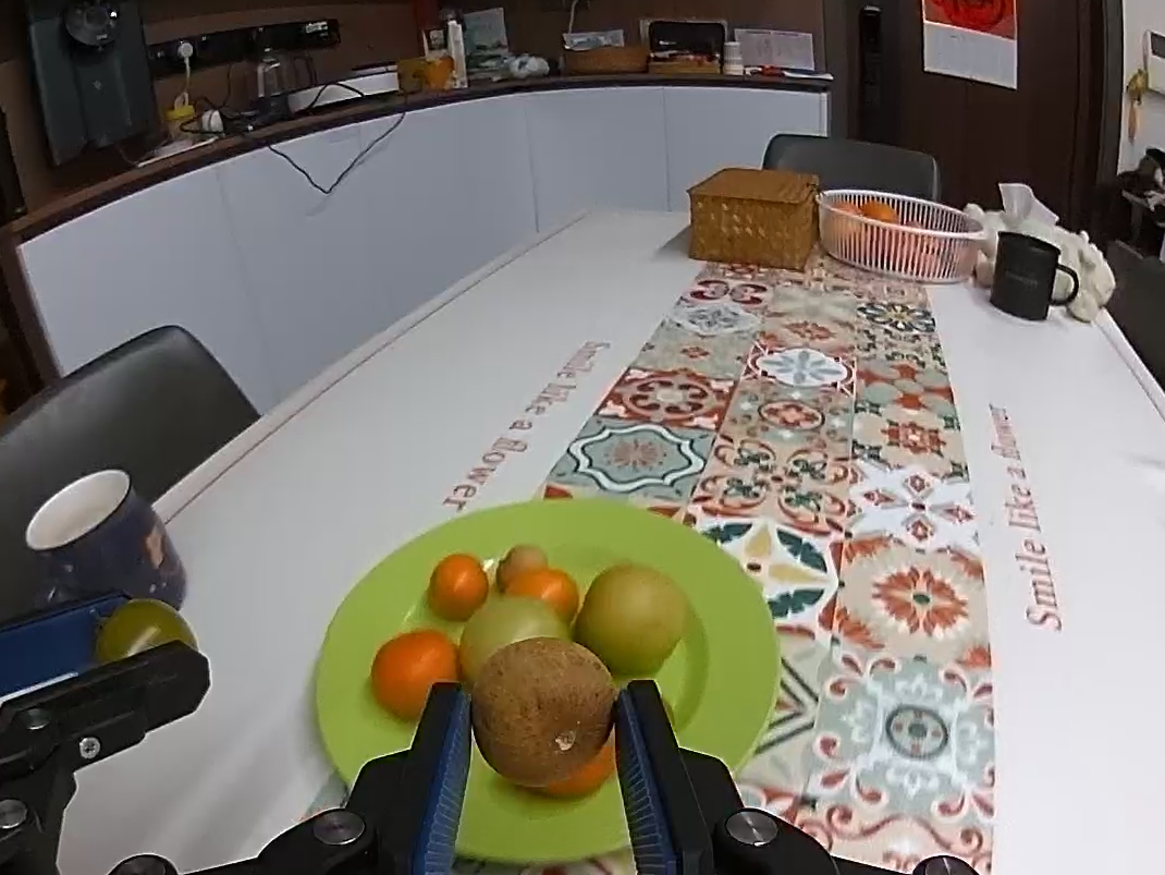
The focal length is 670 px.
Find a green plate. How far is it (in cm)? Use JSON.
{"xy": [723, 672], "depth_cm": 29.2}
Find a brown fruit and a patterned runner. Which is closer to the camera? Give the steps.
Brown fruit: pixel (541, 696), depth ≈ 11.6 cm
Patterned runner: pixel (783, 412), depth ≈ 49.6 cm
Compare the depths: 11.6 < 49.6
Closer: brown fruit
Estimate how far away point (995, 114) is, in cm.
151.8
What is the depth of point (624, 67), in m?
1.665
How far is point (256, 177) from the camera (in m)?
1.009
